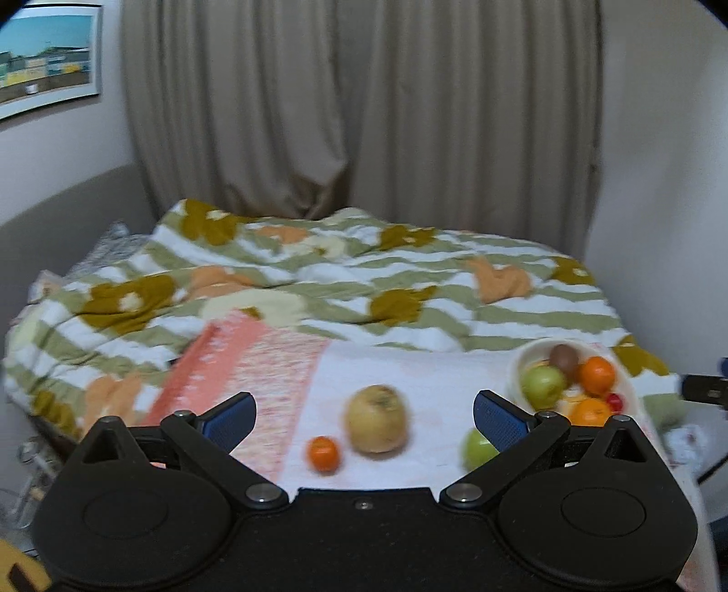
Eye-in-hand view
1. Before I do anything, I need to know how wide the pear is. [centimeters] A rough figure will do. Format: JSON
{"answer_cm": 7}
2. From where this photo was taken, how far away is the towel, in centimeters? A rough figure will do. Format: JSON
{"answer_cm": 43}
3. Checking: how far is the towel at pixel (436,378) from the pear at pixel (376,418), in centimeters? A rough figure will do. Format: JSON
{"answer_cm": 14}
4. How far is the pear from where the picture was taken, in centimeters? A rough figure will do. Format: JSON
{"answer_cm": 32}
